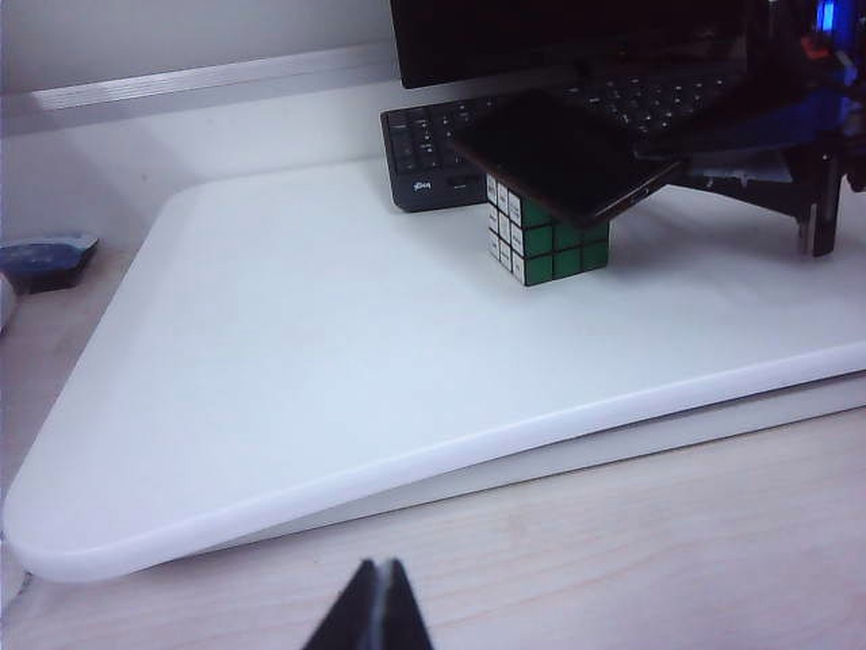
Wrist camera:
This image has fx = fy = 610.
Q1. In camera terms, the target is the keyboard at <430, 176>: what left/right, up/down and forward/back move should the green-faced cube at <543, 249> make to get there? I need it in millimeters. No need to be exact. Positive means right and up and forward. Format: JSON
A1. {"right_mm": -70, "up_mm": 77, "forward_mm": 136}

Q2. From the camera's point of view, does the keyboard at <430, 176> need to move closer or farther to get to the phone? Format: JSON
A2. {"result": "closer"}

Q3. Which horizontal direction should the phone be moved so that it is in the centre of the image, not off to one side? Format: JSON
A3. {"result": "left"}

